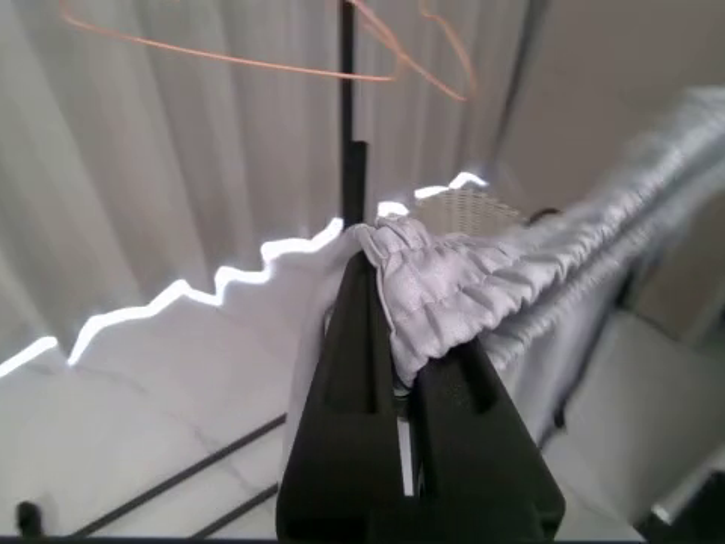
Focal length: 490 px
Operator: In this image, which is closer: the spot at (x=488, y=129) or the spot at (x=633, y=389)? Answer in a sentence.
Robot: That would be the spot at (x=633, y=389).
Operator: Give me the range from the camera to the spot at (x=71, y=395). Report lengths in m. Tell me briefly.
Robot: 1.24 m or so.
Operator: Quick one: the spot at (x=410, y=100) nearer the lens than the spot at (x=133, y=64)?
Robot: no
Operator: Camera distance of the spot at (x=256, y=210), in m? Tell me briefly.
Robot: Roughly 1.44 m from the viewpoint.
Operator: depth from camera for the spot at (x=305, y=209)
Report lengths in m. Tell me briefly.
Robot: 1.59 m, roughly.
